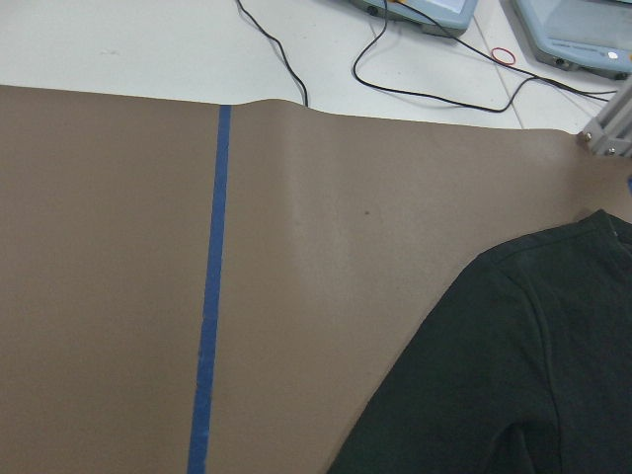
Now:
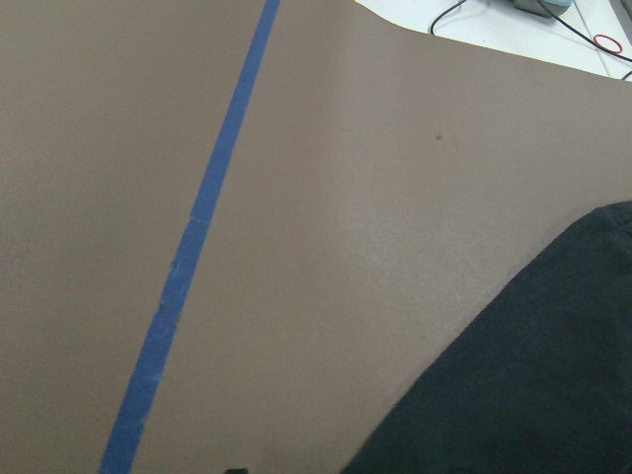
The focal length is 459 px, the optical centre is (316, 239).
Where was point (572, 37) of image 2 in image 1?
[472, 54]
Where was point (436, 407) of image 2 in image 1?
[381, 418]
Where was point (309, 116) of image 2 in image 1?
[270, 213]
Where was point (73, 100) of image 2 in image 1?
[97, 235]
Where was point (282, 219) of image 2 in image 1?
[266, 304]
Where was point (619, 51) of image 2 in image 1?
[513, 62]
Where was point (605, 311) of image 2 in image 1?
[484, 332]
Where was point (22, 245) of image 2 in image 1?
[97, 360]
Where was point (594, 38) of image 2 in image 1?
[492, 52]
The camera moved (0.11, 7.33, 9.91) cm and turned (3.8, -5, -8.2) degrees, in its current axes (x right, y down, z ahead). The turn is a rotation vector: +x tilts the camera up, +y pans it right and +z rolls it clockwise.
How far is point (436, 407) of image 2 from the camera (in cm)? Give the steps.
In image 1: (381, 418)
Lens distortion: small
Corrected for the turn = (381, 418) rotated by (-3.8, 5, 8.2) degrees = (395, 468)
Disparity in y = 468 - 407 = 61 px
Pixels from centre = 468 - 239 = 229 px
Depth = (focal length * move down - pixels from centre * move ahead) / disparity = (459 * 7.33 - 229 * 9.91) / 61 = (3364.47 - 2269.39) / 61 = 1095.08 / 61 = 18.0 cm
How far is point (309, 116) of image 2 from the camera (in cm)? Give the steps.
In image 1: (270, 213)
Lens distortion: small
Corrected for the turn = (270, 213) rotated by (-3.8, 5, 8.2) degrees = (312, 240)
Disparity in y = 240 - 116 = 124 px
Pixels from centre = 240 - 239 = 1 px
Depth = (focal length * move down - pixels from centre * move ahead) / disparity = (459 * 7.33 - 1 * 9.91) / 124 = (3364.47 - 9.91) / 124 = 3354.56 / 124 = 27.1 cm
